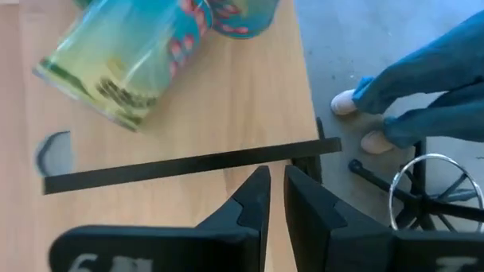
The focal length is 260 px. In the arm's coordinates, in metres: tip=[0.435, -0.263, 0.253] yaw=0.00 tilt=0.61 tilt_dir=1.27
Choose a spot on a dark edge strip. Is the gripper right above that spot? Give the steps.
Dark edge strip: pixel (193, 165)
Going straight down, the gripper lands at: (221, 186)
Offset right in the image ≈ -0.036 m
Offset up in the image ≈ 0.011 m
Image right, in the arm's axes = (cos(yaw), sin(yaw)) = (cos(0.00), sin(0.00)) = (1.000, 0.000)
Image up, in the arm's axes = (-sin(yaw), cos(yaw)) = (0.000, 1.000)
Move = offset right · image right + offset up · image up = -0.036 · (1.000, 0.000) + 0.011 · (0.000, 1.000) = (-0.036, 0.011) m
Target = tip + move = (0.435, -0.263) + (-0.036, 0.011) = (0.399, -0.252) m
Distance to move = √((-0.036)² + 0.011²) = 0.038 m
Lined up (within 0.02 m)? 0.038 ≥ 0.02, so no
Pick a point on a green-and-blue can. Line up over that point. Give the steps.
Green-and-blue can: pixel (124, 53)
Going straight down, the gripper lands at: (221, 186)
Offset right in the image ≈ -0.077 m
Offset up in the image ≈ 0.071 m
Image right, in the arm's axes = (cos(yaw), sin(yaw)) = (cos(0.00), sin(0.00)) = (1.000, 0.000)
Image up, in the arm's axes = (-sin(yaw), cos(yaw)) = (0.000, 1.000)
Move = offset right · image right + offset up · image up = -0.077 · (1.000, 0.000) + 0.071 · (0.000, 1.000) = (-0.077, 0.071) m
Target = tip + move = (0.435, -0.263) + (-0.077, 0.071) = (0.358, -0.192) m
Distance to move = √((-0.077)² + 0.071²) = 0.105 m
Lined up before the move (within 0.02 m)? 0.105 ≥ 0.02, so no
